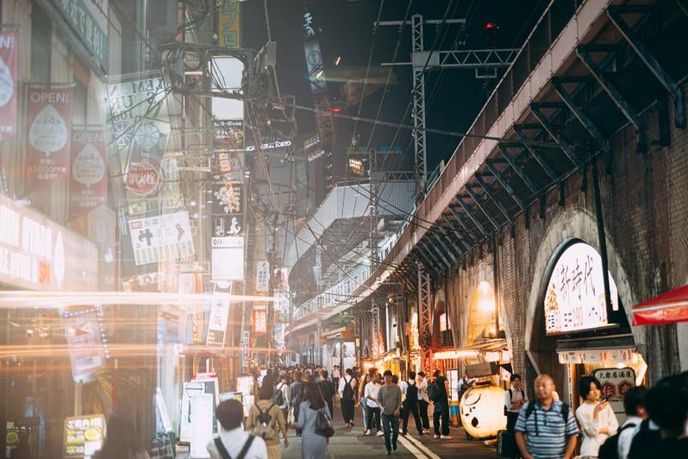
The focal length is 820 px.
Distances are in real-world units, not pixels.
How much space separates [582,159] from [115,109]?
32.8 feet

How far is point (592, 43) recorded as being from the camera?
13.1m

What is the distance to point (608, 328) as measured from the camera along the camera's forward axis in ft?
53.6

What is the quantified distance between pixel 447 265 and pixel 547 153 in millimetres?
15264

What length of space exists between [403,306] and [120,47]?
2865 cm

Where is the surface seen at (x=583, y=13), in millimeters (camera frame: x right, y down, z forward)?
(3755, -3389, 12834)

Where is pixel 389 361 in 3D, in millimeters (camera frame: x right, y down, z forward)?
(2753, 8051, 49754)

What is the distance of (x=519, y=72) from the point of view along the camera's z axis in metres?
17.3

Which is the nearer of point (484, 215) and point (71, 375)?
point (71, 375)

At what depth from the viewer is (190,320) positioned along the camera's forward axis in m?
30.3

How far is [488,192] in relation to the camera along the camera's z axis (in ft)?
71.9

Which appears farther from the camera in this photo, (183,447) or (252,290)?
(252,290)

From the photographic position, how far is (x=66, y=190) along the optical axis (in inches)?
552

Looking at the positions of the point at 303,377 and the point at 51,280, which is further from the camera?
the point at 303,377

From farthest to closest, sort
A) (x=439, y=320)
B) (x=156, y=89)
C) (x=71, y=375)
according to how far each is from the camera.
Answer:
(x=439, y=320) > (x=156, y=89) > (x=71, y=375)

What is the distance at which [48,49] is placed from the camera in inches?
535

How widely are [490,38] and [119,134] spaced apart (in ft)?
66.6

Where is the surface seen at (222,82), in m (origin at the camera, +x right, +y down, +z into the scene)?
(-4.86, -5.90, 32.84)

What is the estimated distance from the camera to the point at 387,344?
54629 millimetres

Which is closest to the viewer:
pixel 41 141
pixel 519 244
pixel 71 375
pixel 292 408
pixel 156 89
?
pixel 41 141

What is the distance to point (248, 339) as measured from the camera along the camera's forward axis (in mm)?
45128

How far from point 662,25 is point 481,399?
11002mm

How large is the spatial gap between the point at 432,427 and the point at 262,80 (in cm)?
1480
